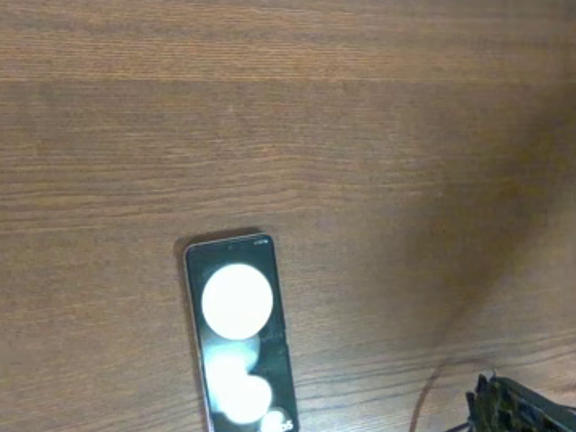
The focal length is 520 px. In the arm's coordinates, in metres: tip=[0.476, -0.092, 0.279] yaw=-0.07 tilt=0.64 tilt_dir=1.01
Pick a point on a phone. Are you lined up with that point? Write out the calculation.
Phone: pixel (228, 263)
Going straight down, the gripper lands at: (104, 300)
Error right in the image ≈ 0.089 m
Error up in the image ≈ 0.027 m
Image right, in the arm's axes = (cos(yaw), sin(yaw)) = (cos(-0.07), sin(-0.07)) = (0.998, -0.070)
Image up, in the arm's axes = (-sin(yaw), cos(yaw)) = (0.070, 0.998)
Move = error right × image right + error up × image up = 0.089 × (0.998, -0.070) + 0.027 × (0.070, 0.998) = (0.091, 0.021) m
Goal = tip + move = (0.476, -0.092) + (0.091, 0.021) = (0.567, -0.071) m
Distance to move = √(0.091² + 0.021²) = 0.093 m
Lined up (within 0.02 m)? 0.093 ≥ 0.02, so no
